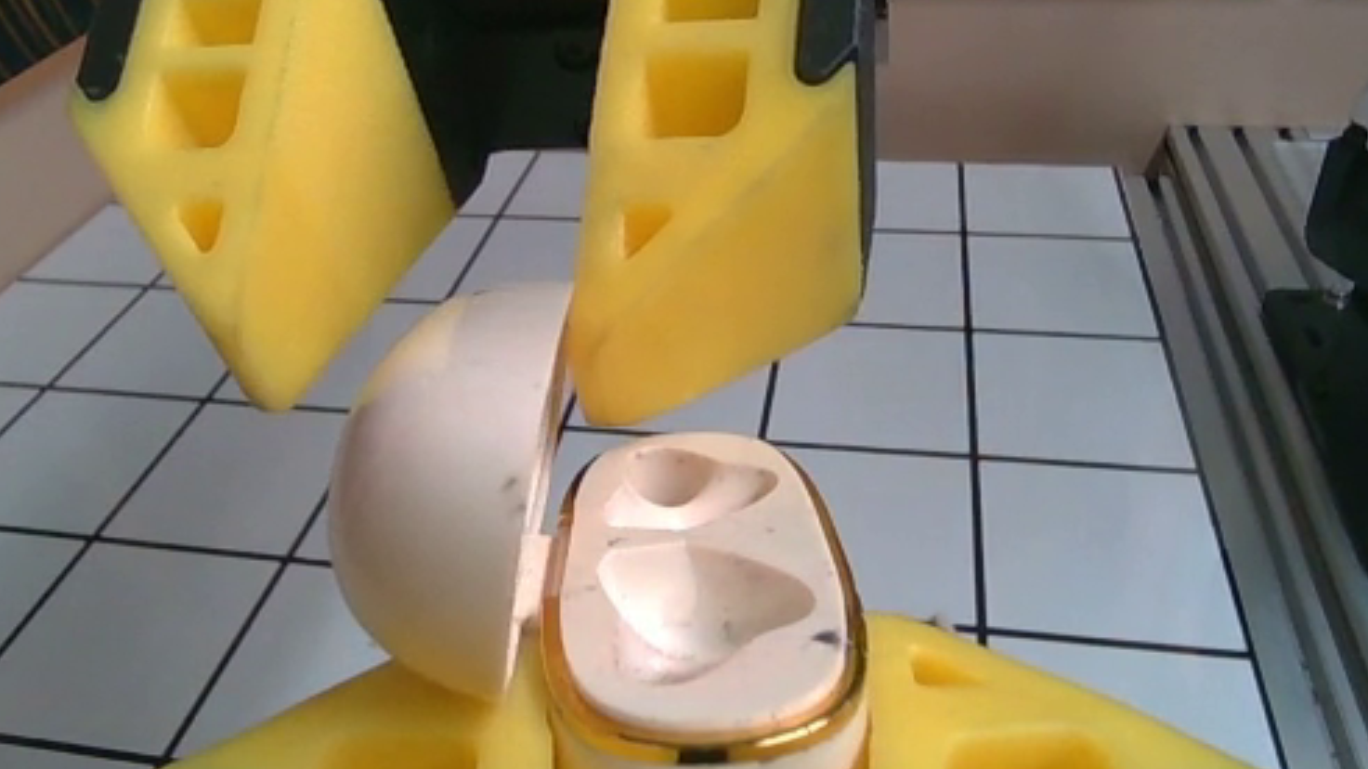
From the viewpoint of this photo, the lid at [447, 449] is 0.076 m away.
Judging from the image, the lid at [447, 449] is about 0.029 m long.
